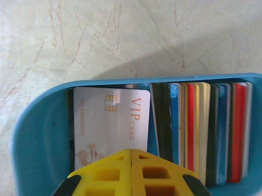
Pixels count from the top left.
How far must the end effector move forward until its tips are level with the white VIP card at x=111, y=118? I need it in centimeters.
2.7 centimeters
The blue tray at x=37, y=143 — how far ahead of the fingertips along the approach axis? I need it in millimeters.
14 millimeters
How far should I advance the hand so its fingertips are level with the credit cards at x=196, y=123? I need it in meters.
0.033 meters
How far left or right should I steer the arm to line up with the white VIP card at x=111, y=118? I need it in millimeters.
left: 14 millimeters
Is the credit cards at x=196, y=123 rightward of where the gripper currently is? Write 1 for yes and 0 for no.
1
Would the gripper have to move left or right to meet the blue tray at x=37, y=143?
left
